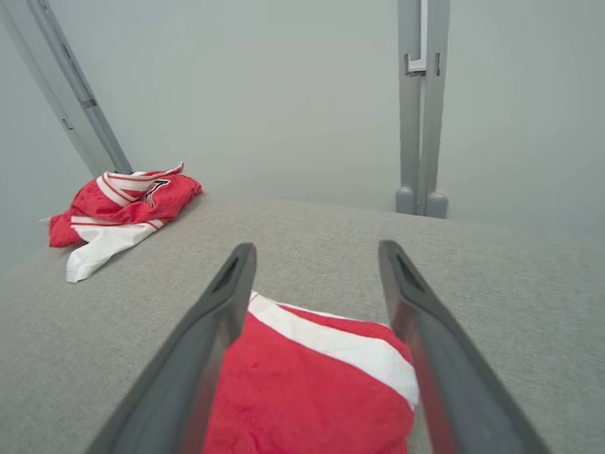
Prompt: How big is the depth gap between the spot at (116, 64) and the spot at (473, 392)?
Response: 827 millimeters.

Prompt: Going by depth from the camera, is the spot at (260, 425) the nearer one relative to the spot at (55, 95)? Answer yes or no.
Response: Yes.

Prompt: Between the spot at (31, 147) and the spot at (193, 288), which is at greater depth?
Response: The spot at (31, 147).

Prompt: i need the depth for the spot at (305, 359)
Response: 191 millimeters.

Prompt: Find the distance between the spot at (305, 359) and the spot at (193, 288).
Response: 186 millimeters.

